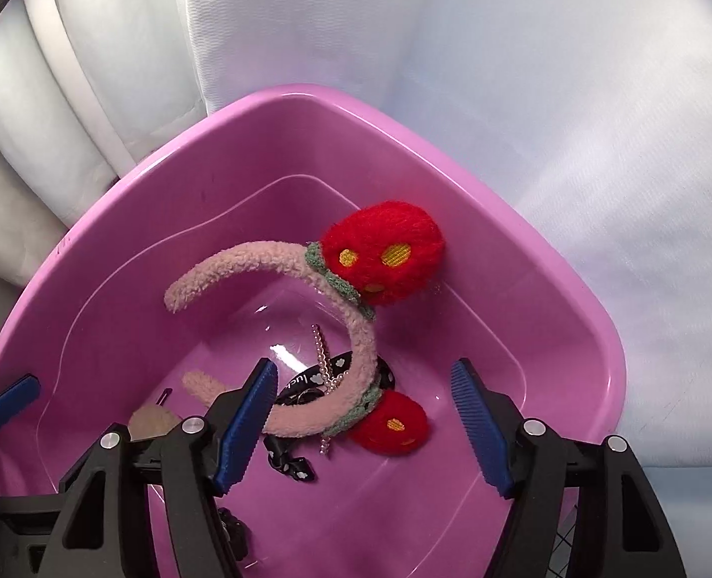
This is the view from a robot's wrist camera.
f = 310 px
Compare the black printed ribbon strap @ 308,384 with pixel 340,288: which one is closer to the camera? pixel 340,288
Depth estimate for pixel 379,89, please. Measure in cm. approx. 15.8cm
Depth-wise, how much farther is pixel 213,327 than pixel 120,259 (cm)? approx. 12.2cm
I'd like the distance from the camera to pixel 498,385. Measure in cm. approx. 17.7cm
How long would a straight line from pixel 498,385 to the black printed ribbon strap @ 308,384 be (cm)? approx. 15.3cm
